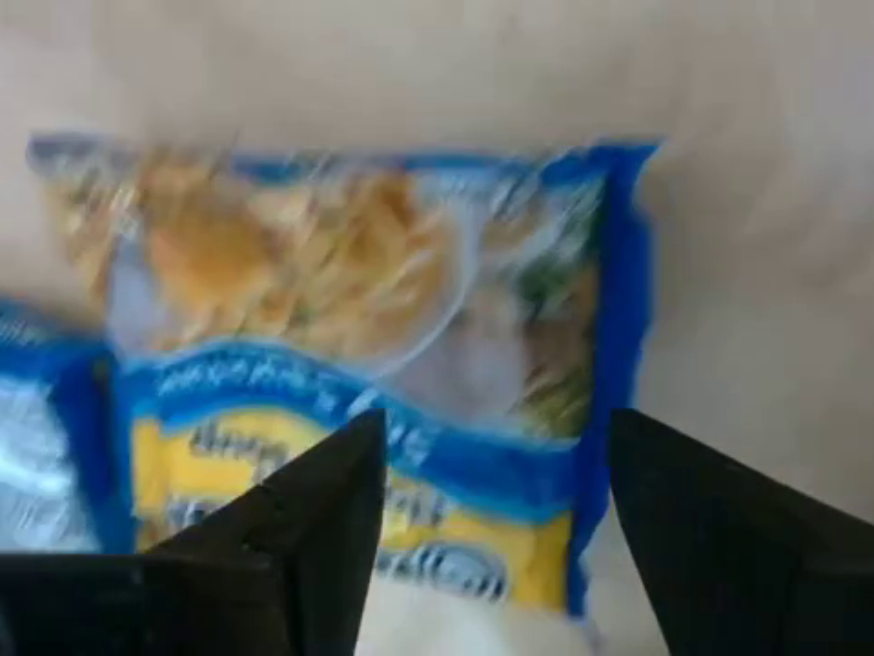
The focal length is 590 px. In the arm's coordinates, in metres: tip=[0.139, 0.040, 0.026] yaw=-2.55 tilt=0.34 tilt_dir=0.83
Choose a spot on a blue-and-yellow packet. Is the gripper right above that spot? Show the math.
Blue-and-yellow packet: at (381, 328)
Going straight down, the gripper lands at: (501, 413)
Gap right in the picture ≈ -0.024 m
Gap up in the picture ≈ 0.015 m
Picture right, in the arm's axes = (cos(yaw), sin(yaw)) = (cos(-2.55), sin(-2.55)) = (-0.830, -0.558)
Picture up, in the arm's axes = (-sin(yaw), cos(yaw)) = (0.558, -0.830)
Move = gap right × picture right + gap up × picture up = -0.024 × (-0.830, -0.558) + 0.015 × (0.558, -0.830) = (0.028, 0.001) m
Goal = tip + move = (0.139, 0.040) + (0.028, 0.001) = (0.167, 0.041) m
Distance to move = √(0.028² + 0.001²) = 0.028 m
Lined up (within 0.02 m)? 0.028 ≥ 0.02, so no
